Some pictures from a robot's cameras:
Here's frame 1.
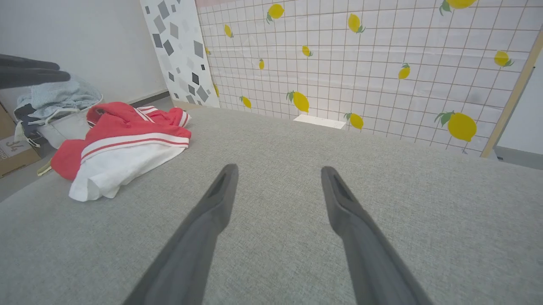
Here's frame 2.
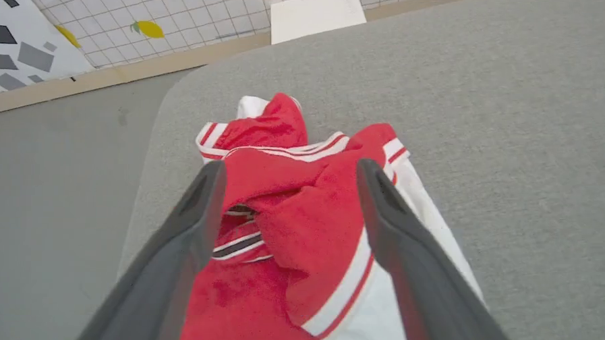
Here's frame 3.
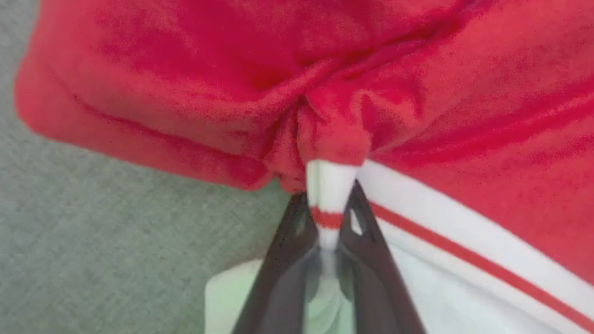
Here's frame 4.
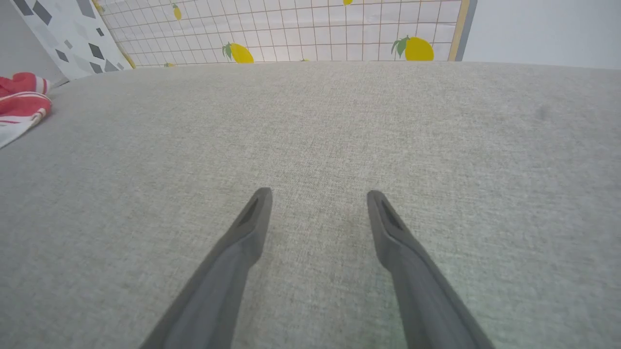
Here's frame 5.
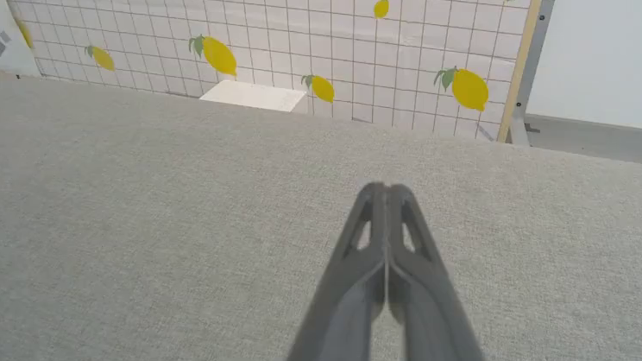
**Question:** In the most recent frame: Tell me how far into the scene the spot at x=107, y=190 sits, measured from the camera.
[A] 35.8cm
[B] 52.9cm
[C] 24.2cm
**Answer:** A

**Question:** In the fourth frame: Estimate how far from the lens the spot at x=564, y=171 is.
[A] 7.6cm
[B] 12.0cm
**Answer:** B

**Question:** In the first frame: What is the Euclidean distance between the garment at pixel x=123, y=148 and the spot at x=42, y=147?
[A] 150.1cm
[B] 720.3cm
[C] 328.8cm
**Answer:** A

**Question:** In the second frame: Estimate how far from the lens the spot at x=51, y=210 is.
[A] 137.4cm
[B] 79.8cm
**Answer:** B

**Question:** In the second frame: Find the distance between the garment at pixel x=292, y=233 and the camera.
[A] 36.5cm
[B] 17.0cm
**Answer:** B

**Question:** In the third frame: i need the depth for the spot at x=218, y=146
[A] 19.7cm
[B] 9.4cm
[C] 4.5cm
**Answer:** B

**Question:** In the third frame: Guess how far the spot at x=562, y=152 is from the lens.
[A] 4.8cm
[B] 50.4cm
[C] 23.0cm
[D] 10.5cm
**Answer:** D

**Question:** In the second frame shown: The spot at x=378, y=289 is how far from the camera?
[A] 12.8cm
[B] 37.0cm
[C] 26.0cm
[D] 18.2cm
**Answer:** D

